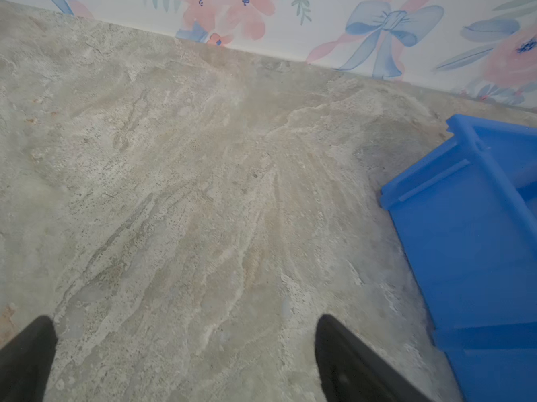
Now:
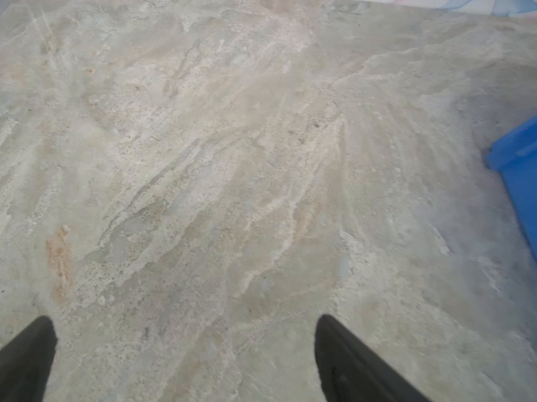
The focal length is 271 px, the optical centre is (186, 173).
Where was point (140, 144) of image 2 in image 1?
[93, 202]
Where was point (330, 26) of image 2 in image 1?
[260, 82]
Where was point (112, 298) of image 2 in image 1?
[72, 379]
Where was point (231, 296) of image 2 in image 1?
[193, 354]
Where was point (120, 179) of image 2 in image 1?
[73, 243]
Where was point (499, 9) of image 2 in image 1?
[377, 73]
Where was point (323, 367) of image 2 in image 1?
on the gripper
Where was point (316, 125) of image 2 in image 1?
[255, 176]
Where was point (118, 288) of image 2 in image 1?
[78, 367]
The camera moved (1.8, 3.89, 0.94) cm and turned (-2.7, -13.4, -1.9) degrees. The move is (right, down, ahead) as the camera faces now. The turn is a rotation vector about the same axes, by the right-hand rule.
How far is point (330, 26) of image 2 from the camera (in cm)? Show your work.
Same point in image 1: (260, 82)
Lens distortion: small, but non-square pixels can throw off triangulation
Depth ≈ 35.6 cm
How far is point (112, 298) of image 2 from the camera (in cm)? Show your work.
Same point in image 1: (72, 379)
Lens distortion: small, but non-square pixels can throw off triangulation
Depth ≈ 20.8 cm
